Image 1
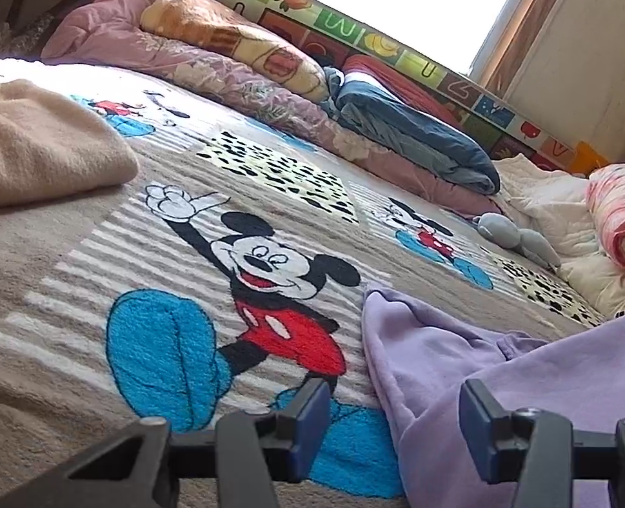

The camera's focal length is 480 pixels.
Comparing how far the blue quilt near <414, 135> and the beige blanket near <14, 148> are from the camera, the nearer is the beige blanket.
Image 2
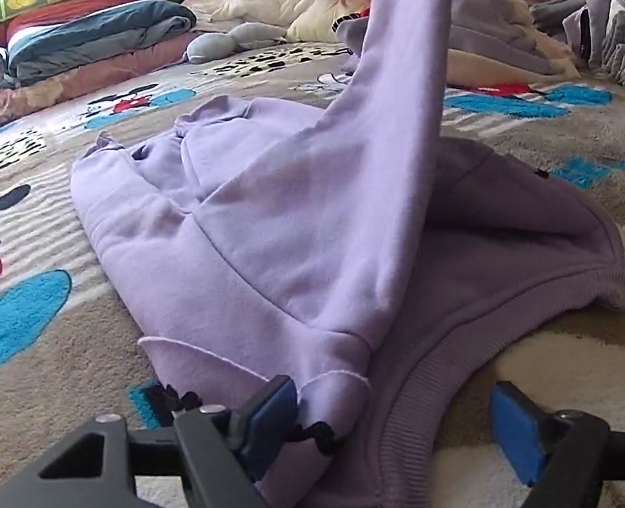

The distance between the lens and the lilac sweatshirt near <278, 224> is 236 millimetres.
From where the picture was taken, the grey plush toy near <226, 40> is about 1119 millimetres away.
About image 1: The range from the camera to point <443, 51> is 1802 millimetres.
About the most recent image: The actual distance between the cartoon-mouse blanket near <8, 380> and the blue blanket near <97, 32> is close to 1253 millimetres.
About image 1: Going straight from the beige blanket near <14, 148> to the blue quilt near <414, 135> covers 1157 millimetres.
